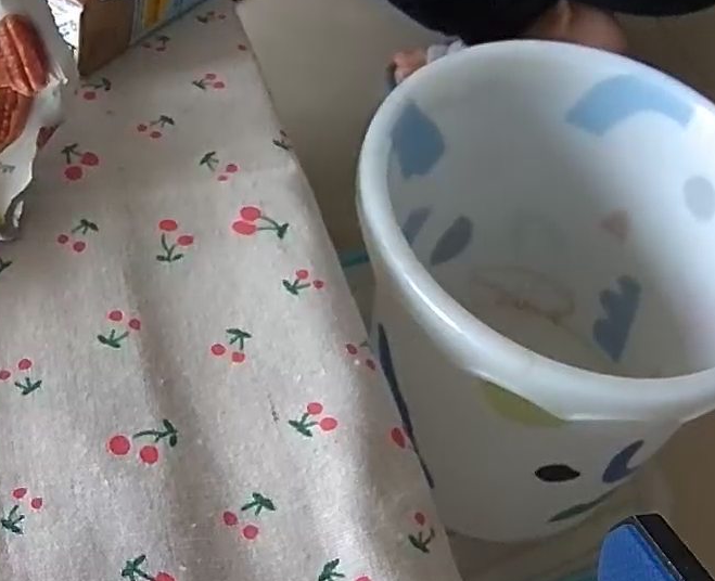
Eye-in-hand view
point-to-point distance the spot at pixel x=501, y=353–the spot at pixel x=246, y=518 (m) = 0.097
line length the spot at pixel x=450, y=302 to the spot at pixel x=562, y=28 (m) = 0.505
est. distance the spot at pixel x=688, y=28 to the spot at pixel x=356, y=56 (m) = 0.566
the spot at pixel x=356, y=56 camera range (m) = 0.751
